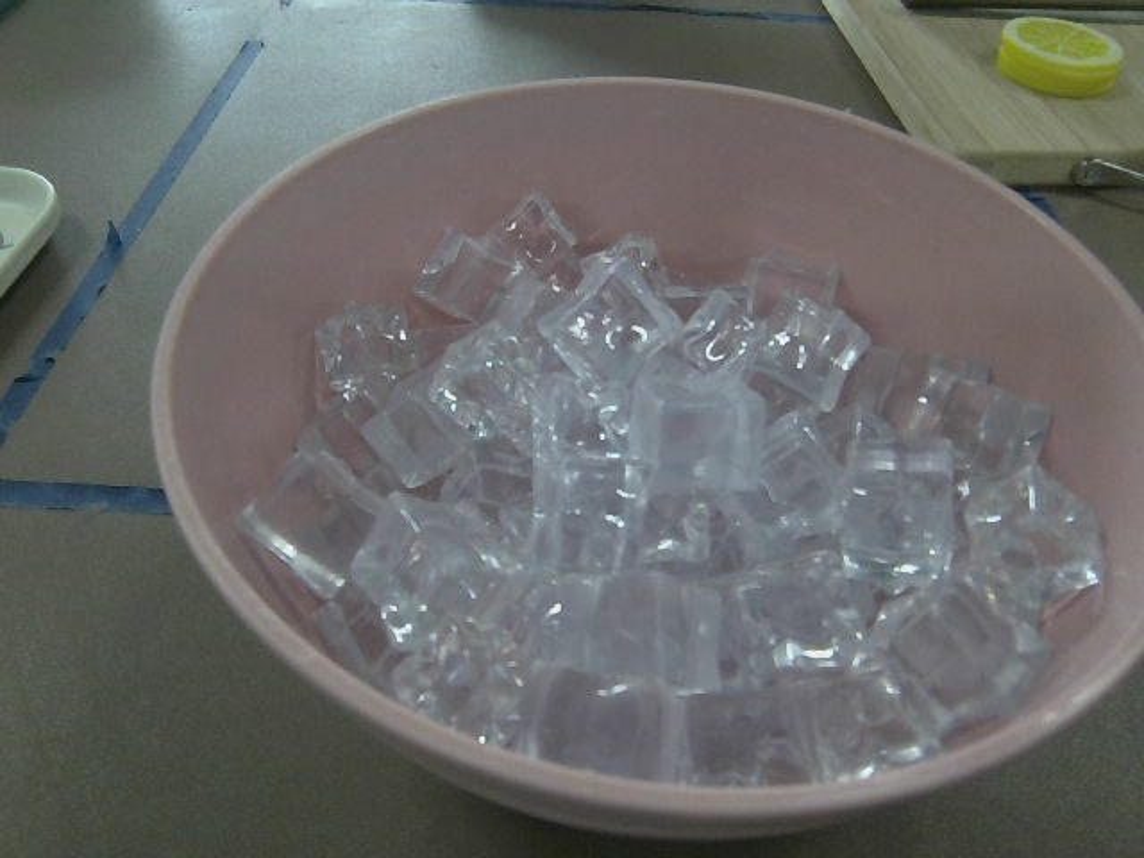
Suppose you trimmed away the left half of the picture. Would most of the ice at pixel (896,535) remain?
yes
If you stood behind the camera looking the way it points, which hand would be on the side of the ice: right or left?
right
